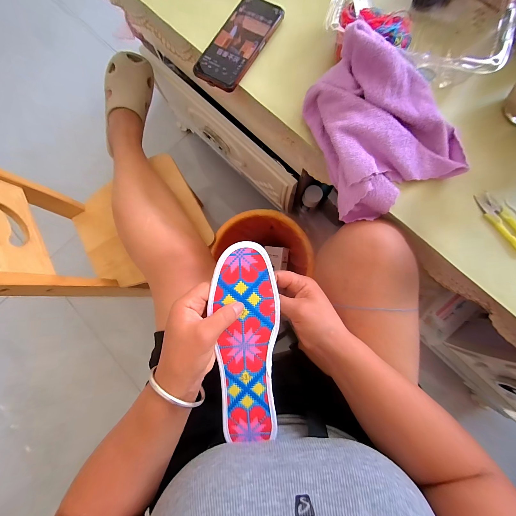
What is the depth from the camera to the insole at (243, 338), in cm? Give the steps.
Edge pixels: (244, 240), (243, 441)
Real size across the view ≈ 24.0 cm
Apparent size = √((244 - 243)² + (441 - 240)²) = 201 px
Focal length ≈ 230 px
Depth = focal length · real size / apparent size = 230 · 24.0 / 201 = 27.5 cm
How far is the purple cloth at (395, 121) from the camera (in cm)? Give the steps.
Edge pixels: (356, 20), (441, 179)
Real size across the view ≈ 24.1 cm
Apparent size = √((441 - 356)² + (179 - 20)²) = 180 px
Depth = focal length · real size / apparent size = 230 · 24.1 / 180 = 30.8 cm
